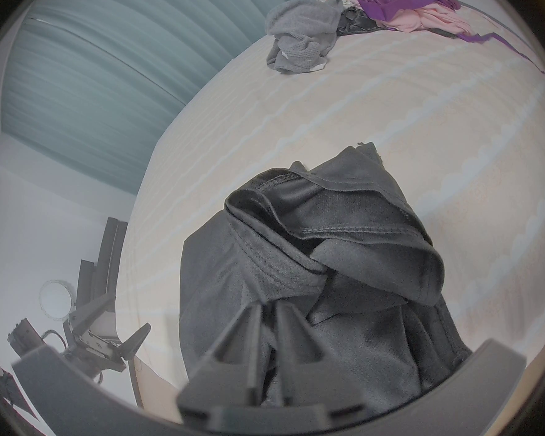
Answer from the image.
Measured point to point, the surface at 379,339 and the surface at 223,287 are 0.14 meters apart.
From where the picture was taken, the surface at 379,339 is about 0.08 meters away.
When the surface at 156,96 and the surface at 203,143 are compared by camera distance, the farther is the surface at 156,96.
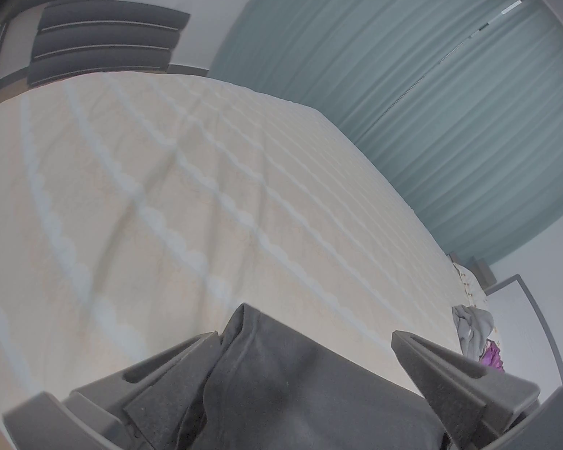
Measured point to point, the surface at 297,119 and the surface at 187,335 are 0.71 meters apart.
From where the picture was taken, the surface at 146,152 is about 0.19 meters away.
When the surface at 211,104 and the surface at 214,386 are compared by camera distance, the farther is the surface at 211,104.
